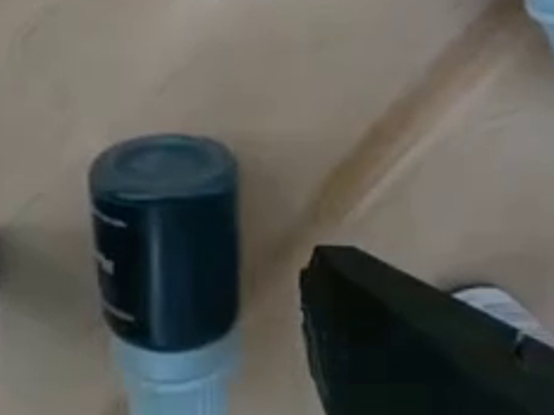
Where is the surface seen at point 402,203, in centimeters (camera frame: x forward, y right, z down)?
(12.2, 1.8, -0.1)

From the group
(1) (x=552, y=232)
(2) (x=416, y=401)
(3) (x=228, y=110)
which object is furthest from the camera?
(1) (x=552, y=232)

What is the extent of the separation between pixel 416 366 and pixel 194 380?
0.032 meters

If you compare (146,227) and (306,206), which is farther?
(306,206)

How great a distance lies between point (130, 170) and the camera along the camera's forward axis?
0.095m

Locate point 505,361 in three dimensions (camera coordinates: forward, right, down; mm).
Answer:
(79, 20, 14)

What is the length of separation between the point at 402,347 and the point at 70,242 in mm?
48

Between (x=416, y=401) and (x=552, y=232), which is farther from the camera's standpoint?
(x=552, y=232)

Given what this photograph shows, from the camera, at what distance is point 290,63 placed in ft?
0.351

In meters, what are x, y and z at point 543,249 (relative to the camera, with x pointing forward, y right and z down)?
(0.133, 0.040, 0.006)

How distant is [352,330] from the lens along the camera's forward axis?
9.7cm

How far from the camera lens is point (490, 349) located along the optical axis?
0.081 m

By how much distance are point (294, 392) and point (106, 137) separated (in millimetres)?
55

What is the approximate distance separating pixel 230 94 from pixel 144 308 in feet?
0.103

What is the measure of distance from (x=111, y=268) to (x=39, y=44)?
3.0 cm

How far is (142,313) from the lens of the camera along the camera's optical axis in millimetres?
97

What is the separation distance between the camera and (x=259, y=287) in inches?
4.77

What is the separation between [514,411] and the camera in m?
0.072

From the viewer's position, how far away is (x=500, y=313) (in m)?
0.128

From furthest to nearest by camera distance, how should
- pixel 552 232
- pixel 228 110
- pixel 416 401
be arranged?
pixel 552 232 > pixel 228 110 > pixel 416 401

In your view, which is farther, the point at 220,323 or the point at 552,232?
the point at 552,232

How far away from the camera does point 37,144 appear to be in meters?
0.101
